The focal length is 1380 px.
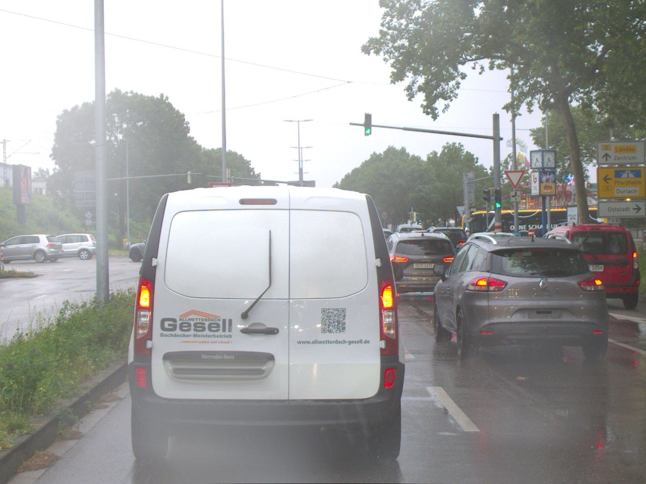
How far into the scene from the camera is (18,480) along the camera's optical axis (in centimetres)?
820

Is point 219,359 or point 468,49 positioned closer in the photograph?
point 219,359

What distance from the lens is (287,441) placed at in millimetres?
8268

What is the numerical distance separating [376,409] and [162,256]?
1594 millimetres

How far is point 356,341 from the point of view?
8.34 meters

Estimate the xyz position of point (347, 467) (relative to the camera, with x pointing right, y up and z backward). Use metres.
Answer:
(0.15, -1.35, -8.32)

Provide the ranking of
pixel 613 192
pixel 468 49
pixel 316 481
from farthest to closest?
pixel 468 49 → pixel 613 192 → pixel 316 481

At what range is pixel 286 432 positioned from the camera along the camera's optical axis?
27.0 feet

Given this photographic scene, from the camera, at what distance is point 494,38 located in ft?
141

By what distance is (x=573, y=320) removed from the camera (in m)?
15.3

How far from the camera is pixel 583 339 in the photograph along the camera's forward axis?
15363 millimetres

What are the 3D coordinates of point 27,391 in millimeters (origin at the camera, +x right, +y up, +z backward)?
(-2089, -1048, -9761)

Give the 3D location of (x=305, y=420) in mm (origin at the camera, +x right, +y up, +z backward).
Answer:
(-106, -1053, -8236)

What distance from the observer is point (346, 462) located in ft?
27.3

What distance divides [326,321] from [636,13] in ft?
77.7

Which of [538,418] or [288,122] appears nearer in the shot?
[288,122]

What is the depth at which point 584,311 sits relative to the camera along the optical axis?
15256 mm

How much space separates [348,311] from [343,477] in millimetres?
1008

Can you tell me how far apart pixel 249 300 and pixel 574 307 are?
773 cm

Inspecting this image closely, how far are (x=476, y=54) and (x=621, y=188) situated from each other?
1073cm

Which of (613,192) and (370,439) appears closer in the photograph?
(370,439)

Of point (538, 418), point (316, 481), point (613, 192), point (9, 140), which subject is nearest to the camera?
point (316, 481)

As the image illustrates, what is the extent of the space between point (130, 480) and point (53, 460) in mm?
1047
